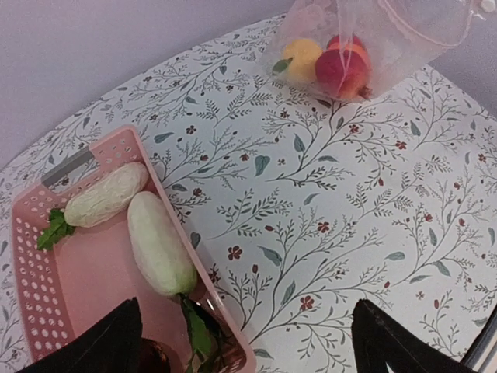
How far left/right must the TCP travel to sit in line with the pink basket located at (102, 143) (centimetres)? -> left: 17.3
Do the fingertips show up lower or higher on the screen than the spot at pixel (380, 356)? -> higher
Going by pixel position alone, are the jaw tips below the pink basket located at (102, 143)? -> yes
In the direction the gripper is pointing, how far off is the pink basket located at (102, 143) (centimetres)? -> 21.3
